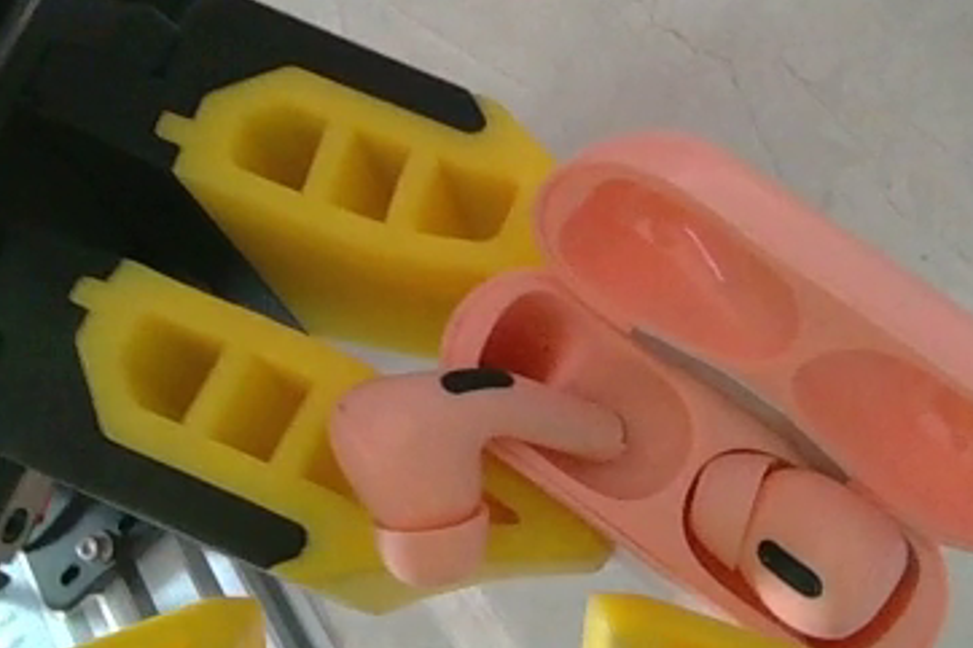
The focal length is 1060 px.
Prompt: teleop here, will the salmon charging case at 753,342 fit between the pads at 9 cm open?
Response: yes

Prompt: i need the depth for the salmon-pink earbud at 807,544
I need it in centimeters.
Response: 10.3 cm

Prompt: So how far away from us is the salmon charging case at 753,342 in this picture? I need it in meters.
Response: 0.107 m

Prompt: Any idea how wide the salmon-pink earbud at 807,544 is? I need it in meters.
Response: 0.014 m

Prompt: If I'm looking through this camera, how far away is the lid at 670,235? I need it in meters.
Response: 0.109 m

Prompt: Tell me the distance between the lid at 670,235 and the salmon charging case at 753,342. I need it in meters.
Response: 0.014 m

